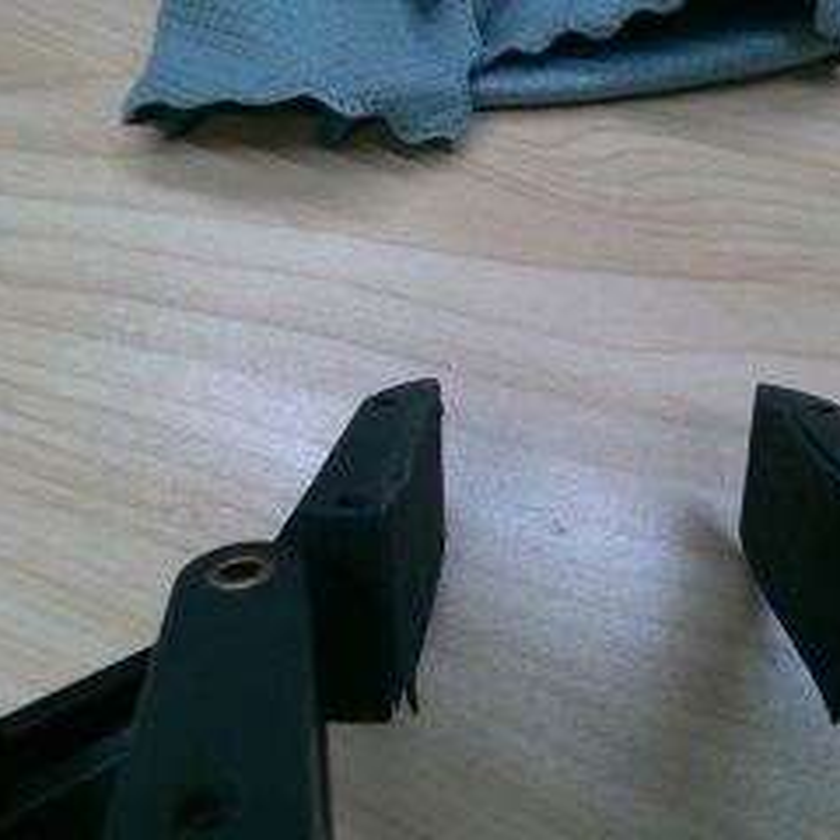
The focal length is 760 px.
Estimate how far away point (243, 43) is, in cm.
13.4
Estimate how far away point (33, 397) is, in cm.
11.5
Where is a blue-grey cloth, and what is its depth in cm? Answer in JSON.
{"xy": [407, 61], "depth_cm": 13.7}
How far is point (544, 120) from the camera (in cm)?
15.6
